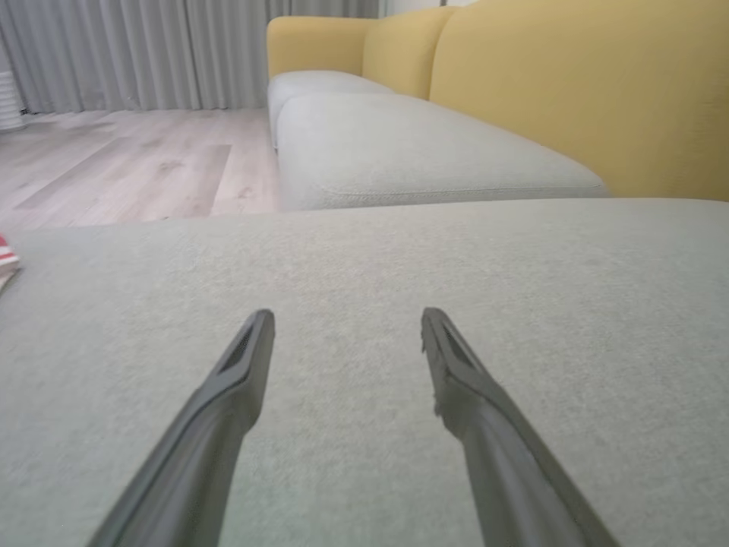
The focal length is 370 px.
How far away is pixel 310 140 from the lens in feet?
2.620

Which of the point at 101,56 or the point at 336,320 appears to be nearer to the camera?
the point at 336,320

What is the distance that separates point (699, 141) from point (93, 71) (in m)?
3.863

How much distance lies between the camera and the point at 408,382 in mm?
181

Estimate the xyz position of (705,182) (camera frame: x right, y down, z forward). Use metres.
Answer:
(0.562, -0.150, 0.620)

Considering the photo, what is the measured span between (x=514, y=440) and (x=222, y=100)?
147.29 inches

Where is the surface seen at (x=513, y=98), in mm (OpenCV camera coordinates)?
(391, -459, 1002)

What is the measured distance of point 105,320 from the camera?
210 millimetres

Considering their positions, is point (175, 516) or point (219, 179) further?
point (219, 179)

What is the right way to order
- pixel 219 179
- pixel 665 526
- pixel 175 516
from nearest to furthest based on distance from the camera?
pixel 175 516 → pixel 665 526 → pixel 219 179

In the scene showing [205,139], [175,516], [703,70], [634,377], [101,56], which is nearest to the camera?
[175,516]

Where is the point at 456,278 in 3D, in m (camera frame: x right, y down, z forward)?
(0.064, 0.004, 0.261)

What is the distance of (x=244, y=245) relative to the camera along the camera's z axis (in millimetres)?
301

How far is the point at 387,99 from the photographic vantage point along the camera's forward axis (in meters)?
1.217

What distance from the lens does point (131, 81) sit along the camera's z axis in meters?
3.004

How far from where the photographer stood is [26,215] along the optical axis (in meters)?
1.215

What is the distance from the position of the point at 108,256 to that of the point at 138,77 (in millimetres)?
3579

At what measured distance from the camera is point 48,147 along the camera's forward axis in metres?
2.001

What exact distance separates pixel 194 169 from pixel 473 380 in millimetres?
1894

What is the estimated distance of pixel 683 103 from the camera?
599mm

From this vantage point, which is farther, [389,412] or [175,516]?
[389,412]

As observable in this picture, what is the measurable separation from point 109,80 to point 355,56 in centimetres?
210.8

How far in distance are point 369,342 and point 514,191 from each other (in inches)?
19.86
